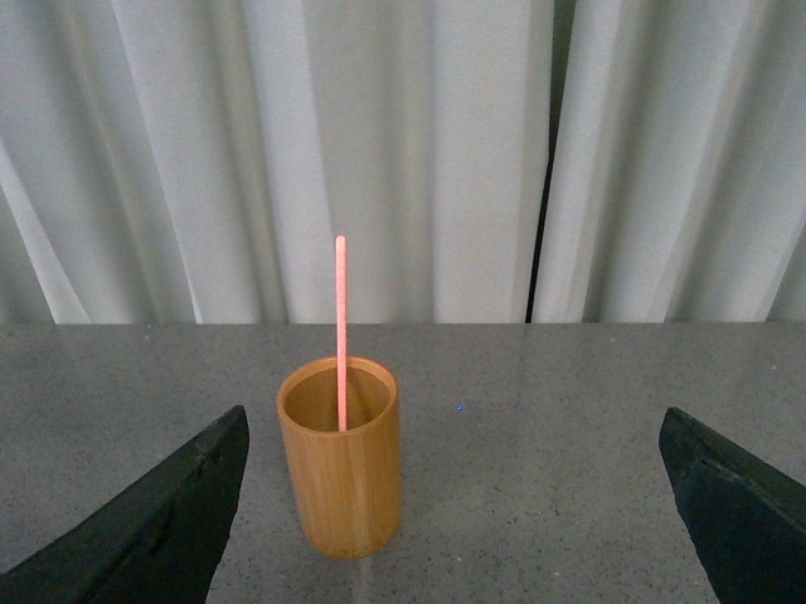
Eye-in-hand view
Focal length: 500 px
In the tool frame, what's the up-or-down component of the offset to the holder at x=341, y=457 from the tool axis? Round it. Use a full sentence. In the eye-in-hand camera, the up/down gap between the gripper's aim and the holder at x=341, y=457 is 16 cm down.
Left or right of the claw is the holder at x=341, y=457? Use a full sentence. To reach the holder at x=341, y=457, the hand has to go left.
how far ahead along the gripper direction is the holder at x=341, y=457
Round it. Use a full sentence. The axial distance from the jaws to the holder at x=341, y=457 is 15 cm.
